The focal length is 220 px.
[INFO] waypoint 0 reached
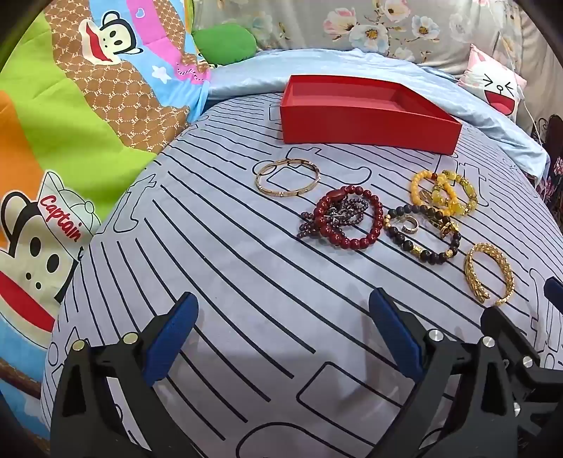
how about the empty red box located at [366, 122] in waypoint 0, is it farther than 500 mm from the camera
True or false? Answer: false
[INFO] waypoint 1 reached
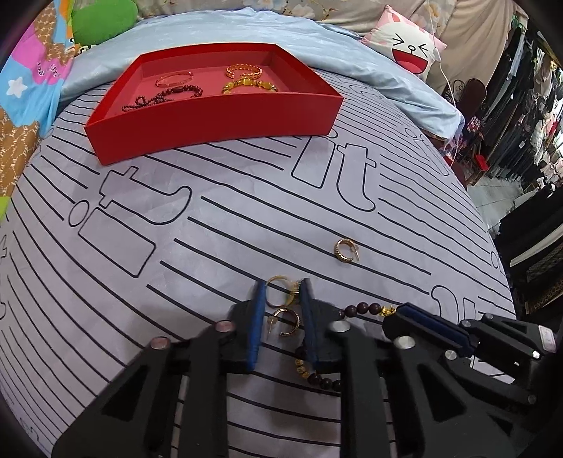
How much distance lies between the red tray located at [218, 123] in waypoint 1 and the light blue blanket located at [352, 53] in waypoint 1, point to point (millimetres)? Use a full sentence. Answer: A straight line from the red tray located at [218, 123] in waypoint 1 to the light blue blanket located at [352, 53] in waypoint 1 would be 591 mm long.
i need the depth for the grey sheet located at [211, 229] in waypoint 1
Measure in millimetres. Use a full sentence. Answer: The depth at the grey sheet located at [211, 229] in waypoint 1 is 143 mm.
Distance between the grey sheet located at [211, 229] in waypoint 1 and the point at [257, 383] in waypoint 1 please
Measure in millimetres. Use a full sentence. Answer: A straight line from the grey sheet located at [211, 229] in waypoint 1 to the point at [257, 383] in waypoint 1 would be 104 mm long.
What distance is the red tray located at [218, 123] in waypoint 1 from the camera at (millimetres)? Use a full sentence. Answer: The red tray located at [218, 123] in waypoint 1 appears at a camera distance of 167 mm.
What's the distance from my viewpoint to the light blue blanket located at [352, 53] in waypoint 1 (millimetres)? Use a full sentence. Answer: Looking through the camera, the light blue blanket located at [352, 53] in waypoint 1 is about 465 mm away.
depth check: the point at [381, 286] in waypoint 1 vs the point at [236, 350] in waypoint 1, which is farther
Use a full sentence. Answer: From the camera's viewpoint, the farther of the point at [381, 286] in waypoint 1 and the point at [236, 350] in waypoint 1 is the point at [381, 286] in waypoint 1.
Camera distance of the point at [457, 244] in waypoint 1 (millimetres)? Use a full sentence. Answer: The point at [457, 244] in waypoint 1 lies at roughly 185 mm from the camera.
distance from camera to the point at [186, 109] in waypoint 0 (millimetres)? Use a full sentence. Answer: Relative to the camera, the point at [186, 109] in waypoint 0 sits at a depth of 360 mm.
